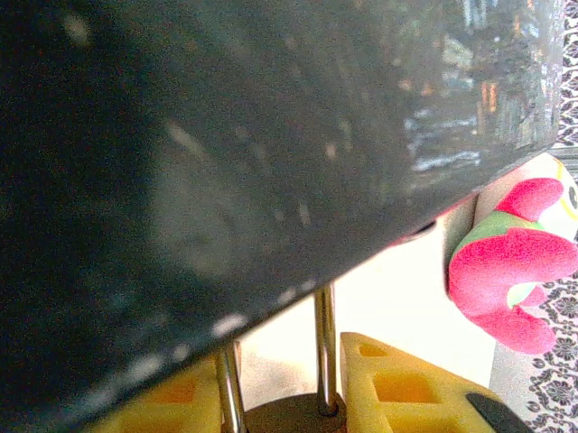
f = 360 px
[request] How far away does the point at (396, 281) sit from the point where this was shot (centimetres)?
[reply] 23.4 cm
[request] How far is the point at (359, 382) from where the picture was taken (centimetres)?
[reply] 6.6 cm
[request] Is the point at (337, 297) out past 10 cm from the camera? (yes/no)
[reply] yes
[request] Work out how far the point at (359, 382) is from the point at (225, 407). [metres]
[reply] 0.026 m
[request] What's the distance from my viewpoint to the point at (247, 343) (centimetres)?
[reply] 13.7 cm
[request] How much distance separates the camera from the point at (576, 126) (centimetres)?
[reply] 52.8 cm
